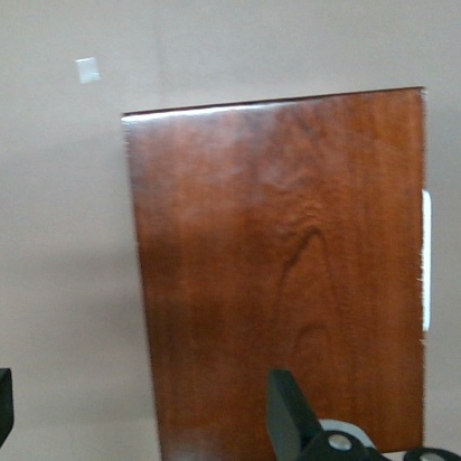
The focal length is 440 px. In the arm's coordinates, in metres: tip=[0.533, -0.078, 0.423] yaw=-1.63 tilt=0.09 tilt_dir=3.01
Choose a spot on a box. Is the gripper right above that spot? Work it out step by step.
Box: at (288, 267)
Where the gripper would land: (157, 241)
Gap right in the picture ≈ 0.116 m
Gap up in the picture ≈ -0.027 m
Picture right, in the arm's axes = (cos(yaw), sin(yaw)) = (cos(-1.63), sin(-1.63)) = (-0.059, -0.998)
Picture up, in the arm's axes = (-sin(yaw), cos(yaw)) = (0.998, -0.059)
Move = gap right × picture right + gap up × picture up = 0.116 × (-0.059, -0.998) + (-0.027) × (0.998, -0.059) = (-0.034, -0.114) m
Goal = tip + move = (0.533, -0.078) + (-0.034, -0.114) = (0.499, -0.192) m
Distance to move = √((-0.034)² + (-0.114)²) = 0.119 m
Lined up (within 0.02 m)? 0.119 ≥ 0.02, so no
